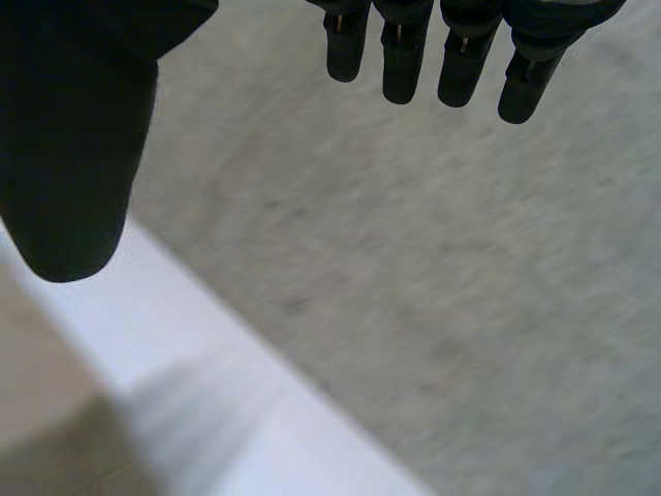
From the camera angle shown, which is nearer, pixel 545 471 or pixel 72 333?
pixel 72 333

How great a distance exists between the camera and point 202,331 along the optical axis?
470mm

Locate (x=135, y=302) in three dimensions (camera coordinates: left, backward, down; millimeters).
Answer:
(199, -422, 60)

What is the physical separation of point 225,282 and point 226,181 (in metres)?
0.140

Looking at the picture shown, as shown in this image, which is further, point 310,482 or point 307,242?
point 307,242

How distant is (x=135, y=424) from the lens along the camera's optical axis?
29.8cm

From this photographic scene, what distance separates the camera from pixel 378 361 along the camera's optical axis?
0.543m

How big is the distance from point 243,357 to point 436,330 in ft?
0.814

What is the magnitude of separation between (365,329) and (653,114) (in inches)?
16.84

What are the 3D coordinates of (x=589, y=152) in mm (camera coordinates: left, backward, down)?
(-316, -486, -111)

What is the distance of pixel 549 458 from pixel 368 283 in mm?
322

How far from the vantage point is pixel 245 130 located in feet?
1.817

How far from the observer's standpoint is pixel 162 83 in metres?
0.566

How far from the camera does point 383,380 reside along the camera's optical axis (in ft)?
1.782

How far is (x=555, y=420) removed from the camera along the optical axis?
514mm

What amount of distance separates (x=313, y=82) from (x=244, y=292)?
11.79 inches

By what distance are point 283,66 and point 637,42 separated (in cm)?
42.2

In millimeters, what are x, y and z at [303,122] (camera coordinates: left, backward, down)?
(32, -542, -163)

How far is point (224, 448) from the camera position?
33.6 cm

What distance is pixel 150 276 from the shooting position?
1.601ft

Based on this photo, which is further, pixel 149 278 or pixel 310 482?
pixel 149 278
